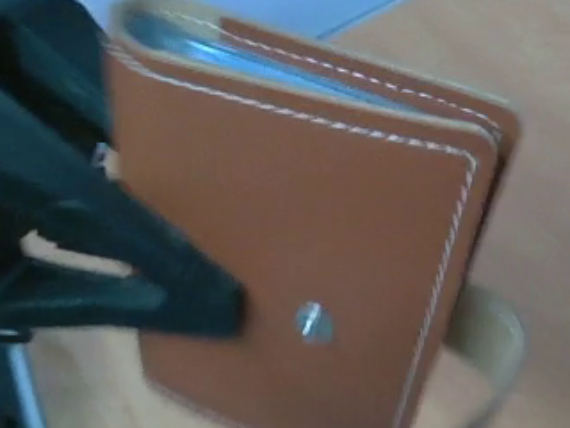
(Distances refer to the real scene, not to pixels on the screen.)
From pixel x=433, y=211 to pixel x=65, y=359 it is 43 centimetres.
In this image, the depth of pixel x=433, y=211 is roughly 12 centimetres.
Measured from the camera, pixel x=225, y=293 is 14 centimetres away.
